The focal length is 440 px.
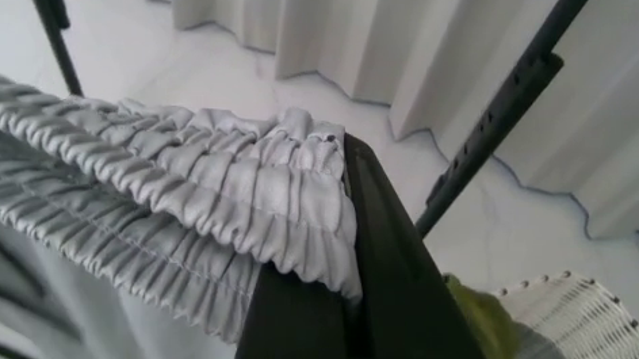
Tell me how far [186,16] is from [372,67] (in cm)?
65.5

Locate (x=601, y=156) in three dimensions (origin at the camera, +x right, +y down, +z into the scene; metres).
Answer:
(0.712, -0.060, 1.137)

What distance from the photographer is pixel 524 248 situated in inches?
47.01

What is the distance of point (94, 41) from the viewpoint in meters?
1.354

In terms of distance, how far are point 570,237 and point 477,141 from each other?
893 millimetres

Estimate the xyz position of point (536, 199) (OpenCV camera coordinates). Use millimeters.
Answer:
(620, 56, 1287)

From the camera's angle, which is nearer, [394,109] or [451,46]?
[451,46]

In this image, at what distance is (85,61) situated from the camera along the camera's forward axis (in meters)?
1.300

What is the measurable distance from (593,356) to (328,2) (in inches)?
39.47

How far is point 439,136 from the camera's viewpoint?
1.300 m

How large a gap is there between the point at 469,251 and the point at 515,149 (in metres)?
0.327

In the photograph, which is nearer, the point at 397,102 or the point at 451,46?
the point at 451,46

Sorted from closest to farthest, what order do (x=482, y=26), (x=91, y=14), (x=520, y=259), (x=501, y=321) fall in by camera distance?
1. (x=501, y=321)
2. (x=482, y=26)
3. (x=520, y=259)
4. (x=91, y=14)

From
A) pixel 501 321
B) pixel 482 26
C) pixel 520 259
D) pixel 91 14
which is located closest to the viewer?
pixel 501 321

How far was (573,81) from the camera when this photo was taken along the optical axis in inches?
40.02

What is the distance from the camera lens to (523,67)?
443 mm

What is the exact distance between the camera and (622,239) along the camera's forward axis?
4.122 ft

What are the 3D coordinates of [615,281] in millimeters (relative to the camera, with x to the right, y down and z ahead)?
(765, 262, 1181)

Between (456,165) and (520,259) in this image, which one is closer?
(456,165)

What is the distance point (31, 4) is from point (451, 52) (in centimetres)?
137.5

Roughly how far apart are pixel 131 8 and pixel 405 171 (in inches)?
42.90

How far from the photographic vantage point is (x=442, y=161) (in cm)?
130.9

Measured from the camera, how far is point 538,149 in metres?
1.188
